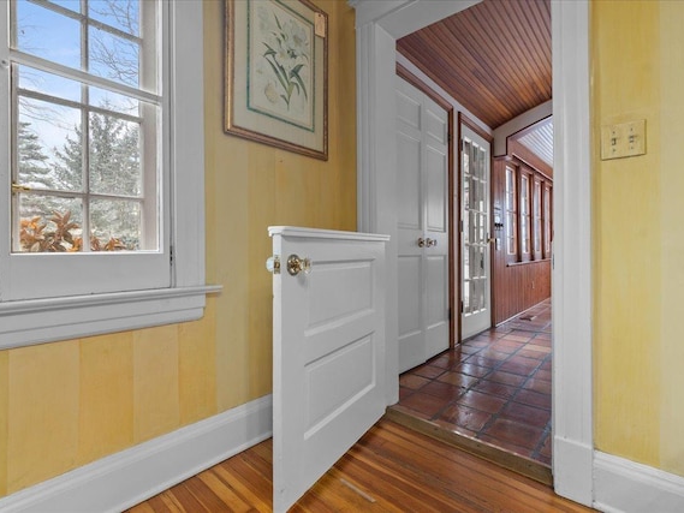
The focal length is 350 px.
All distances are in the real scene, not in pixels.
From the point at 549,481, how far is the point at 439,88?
2724 mm

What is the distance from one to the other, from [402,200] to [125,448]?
1.97 meters

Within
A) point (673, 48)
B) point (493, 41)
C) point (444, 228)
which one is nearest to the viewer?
point (673, 48)

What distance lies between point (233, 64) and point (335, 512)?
1.75 m

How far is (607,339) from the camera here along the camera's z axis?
1165mm

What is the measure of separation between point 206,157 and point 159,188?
225 millimetres

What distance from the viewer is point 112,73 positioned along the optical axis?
1.21 meters

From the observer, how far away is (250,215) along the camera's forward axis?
1575 mm

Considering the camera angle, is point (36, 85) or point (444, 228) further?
point (444, 228)

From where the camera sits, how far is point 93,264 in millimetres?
1148

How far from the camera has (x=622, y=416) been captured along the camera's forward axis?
1135mm

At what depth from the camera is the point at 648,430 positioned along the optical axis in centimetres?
109

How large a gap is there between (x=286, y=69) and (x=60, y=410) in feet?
5.29

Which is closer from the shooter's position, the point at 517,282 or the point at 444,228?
the point at 444,228

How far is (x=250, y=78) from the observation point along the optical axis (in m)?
1.54

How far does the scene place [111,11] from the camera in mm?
1209

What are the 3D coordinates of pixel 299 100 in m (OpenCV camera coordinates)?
(-0.21, -0.79, 1.76)

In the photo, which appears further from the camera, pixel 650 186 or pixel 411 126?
pixel 411 126

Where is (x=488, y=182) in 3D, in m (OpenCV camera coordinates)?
(1.60, -0.81, 3.75)

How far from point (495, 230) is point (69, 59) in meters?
3.73

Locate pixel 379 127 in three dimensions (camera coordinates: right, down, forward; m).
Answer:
(0.20, -0.69, 1.87)

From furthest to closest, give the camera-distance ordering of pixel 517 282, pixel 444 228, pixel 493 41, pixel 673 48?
pixel 517 282, pixel 444 228, pixel 493 41, pixel 673 48

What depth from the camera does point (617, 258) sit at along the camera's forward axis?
1.15 meters
